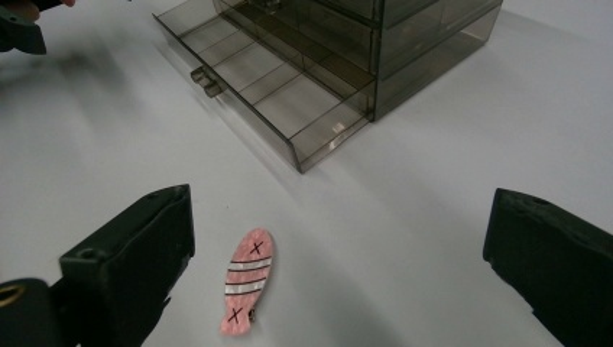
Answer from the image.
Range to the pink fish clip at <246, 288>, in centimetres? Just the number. 16.2
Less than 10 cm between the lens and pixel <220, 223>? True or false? false
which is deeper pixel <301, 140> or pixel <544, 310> pixel <301, 140>
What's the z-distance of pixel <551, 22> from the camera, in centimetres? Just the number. 25.9
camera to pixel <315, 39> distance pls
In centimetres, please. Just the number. 22.2
